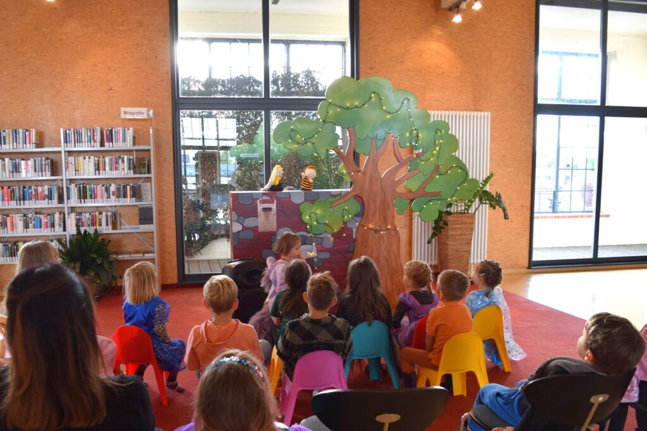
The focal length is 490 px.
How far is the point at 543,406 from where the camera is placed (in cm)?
172

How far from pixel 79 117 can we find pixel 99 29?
104cm

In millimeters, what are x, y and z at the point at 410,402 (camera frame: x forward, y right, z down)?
(1550, 273, 588)

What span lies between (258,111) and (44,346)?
537cm

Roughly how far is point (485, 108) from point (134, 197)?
4695 mm

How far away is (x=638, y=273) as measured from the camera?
692 cm

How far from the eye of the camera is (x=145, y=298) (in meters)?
2.90

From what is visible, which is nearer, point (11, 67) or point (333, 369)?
point (333, 369)

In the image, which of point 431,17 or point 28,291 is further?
point 431,17

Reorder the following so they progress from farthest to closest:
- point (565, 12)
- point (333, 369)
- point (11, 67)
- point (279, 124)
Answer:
point (565, 12)
point (11, 67)
point (279, 124)
point (333, 369)

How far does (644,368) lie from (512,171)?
16.3 feet

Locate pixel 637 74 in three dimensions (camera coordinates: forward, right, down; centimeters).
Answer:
(732, 467, -209)

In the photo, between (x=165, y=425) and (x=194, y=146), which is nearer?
(x=165, y=425)

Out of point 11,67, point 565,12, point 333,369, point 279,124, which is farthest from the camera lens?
point 565,12

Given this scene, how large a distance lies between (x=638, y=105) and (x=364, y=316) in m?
6.68

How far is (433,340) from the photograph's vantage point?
2.81 meters

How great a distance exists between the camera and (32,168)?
556 centimetres

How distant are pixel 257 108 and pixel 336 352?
14.4ft

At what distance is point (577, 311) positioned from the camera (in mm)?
5078

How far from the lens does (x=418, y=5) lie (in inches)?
253

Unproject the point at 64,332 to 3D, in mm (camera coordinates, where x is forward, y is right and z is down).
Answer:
(1177, -618, 281)

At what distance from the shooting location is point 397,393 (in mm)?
1537

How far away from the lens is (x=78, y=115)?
5742 mm
